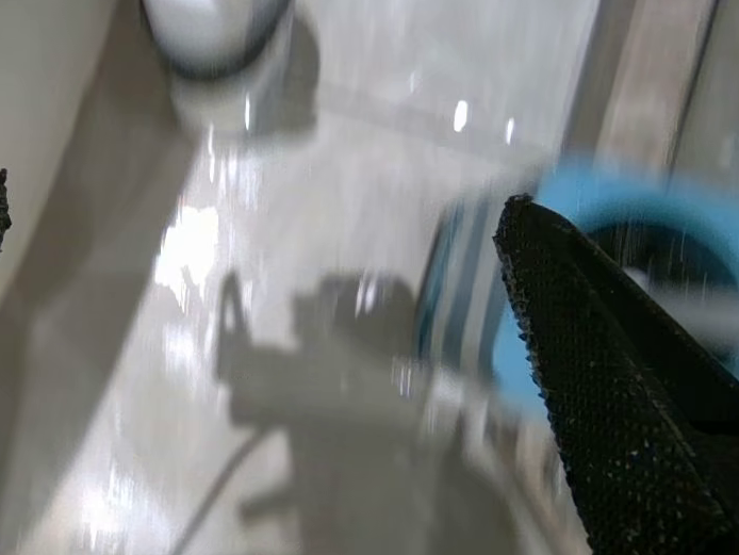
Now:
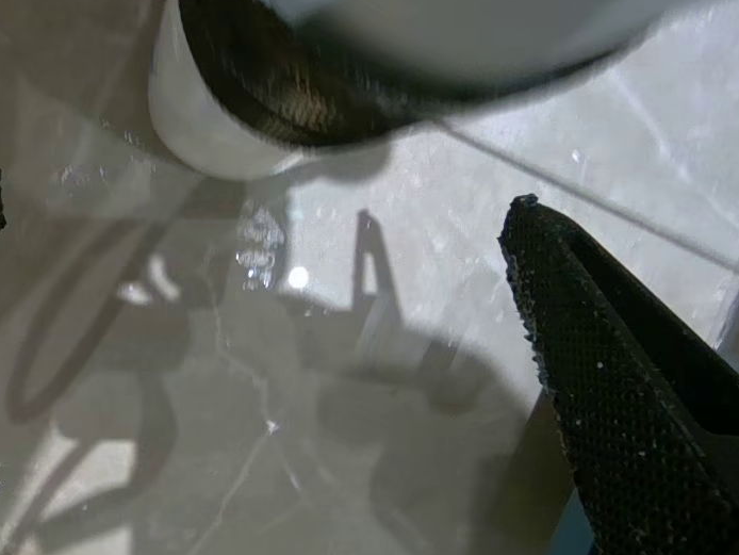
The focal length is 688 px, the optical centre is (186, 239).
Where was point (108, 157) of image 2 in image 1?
[159, 147]
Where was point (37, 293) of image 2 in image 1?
[129, 224]
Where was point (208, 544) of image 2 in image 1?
[238, 360]
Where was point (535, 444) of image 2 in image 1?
[433, 285]
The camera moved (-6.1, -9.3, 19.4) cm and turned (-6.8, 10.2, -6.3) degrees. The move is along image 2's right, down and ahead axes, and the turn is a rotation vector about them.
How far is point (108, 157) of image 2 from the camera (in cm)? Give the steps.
Same point in image 1: (159, 147)
Lens distortion: small
With the camera's turn undone = (159, 147) rotated by (6.8, -10.2, 6.3) degrees = (48, 50)
Parallax in y = 50 - 157 = -107 px
Pixels from centre = 50 - 239 = -189 px
Depth = (focal length · move down - pixels from centre · move ahead) / parallax = (688 · (-9.3) - (-189) · 19.4) / (-107) = (-6398.4 - (-3666.6)) / (-107) = -2731.8 / (-107) = 25.5 cm
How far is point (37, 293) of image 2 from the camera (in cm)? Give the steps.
Same point in image 1: (129, 224)
Lens distortion: small
With the camera's turn undone = (129, 224) rotated by (6.8, -10.2, 6.3) degrees = (8, 126)
Parallax in y = 126 - 293 = -167 px
Pixels from centre = 126 - 239 = -113 px
Depth = (focal length · move down - pixels from centre · move ahead) / parallax = (688 · (-9.3) - (-113) · 19.4) / (-167) = (-6398.4 - (-2192.2)) / (-167) = -4206.2 / (-167) = 25.2 cm
